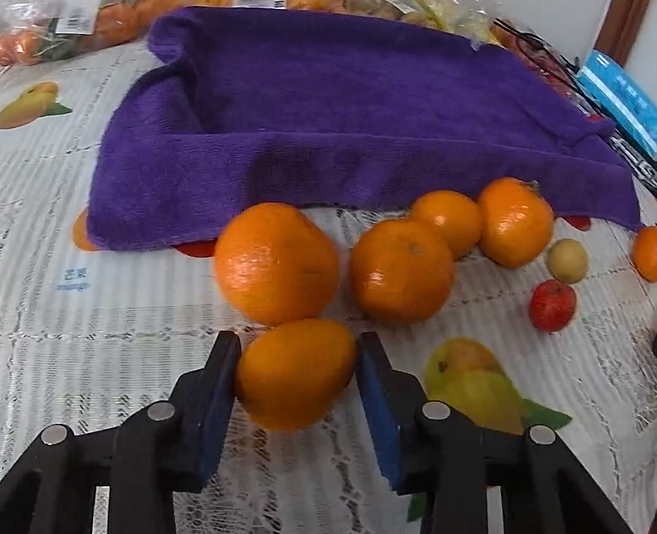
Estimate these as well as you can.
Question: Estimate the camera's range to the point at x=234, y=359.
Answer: approximately 10.4 cm

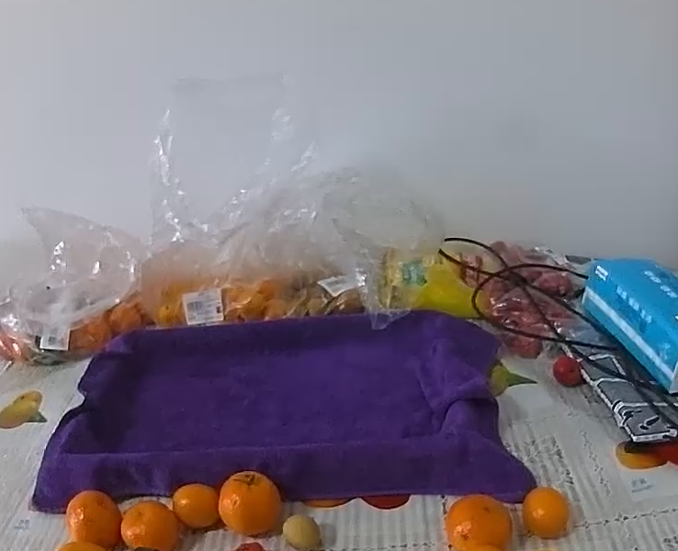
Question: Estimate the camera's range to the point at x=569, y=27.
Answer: approximately 60.4 cm

